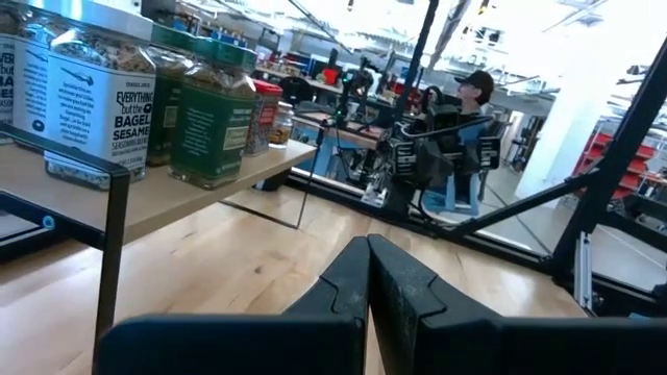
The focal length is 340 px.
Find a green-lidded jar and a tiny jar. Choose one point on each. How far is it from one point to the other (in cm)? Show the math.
Green-lidded jar: pixel (219, 88), depth ~ 23.9 cm
Tiny jar: pixel (100, 64), depth ~ 18.7 cm
Offset across the image ~ 4.9 cm
Depth offset = 23.9 - 18.7 = 5.2 cm
Straight-line distance = sqrt(offset across the image**2 + depth offset**2) = sqrt(4.9**2 + 5.2**2) = 7.1 cm
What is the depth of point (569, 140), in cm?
418.6
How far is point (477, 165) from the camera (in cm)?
58.4
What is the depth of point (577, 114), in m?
4.124
